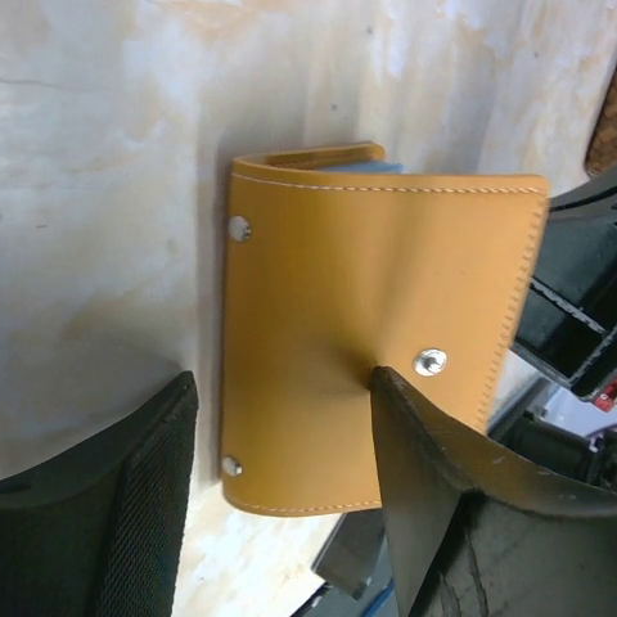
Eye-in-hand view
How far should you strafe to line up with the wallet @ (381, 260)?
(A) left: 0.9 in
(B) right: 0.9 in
(B)
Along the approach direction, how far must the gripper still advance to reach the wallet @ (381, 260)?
0.5 in.
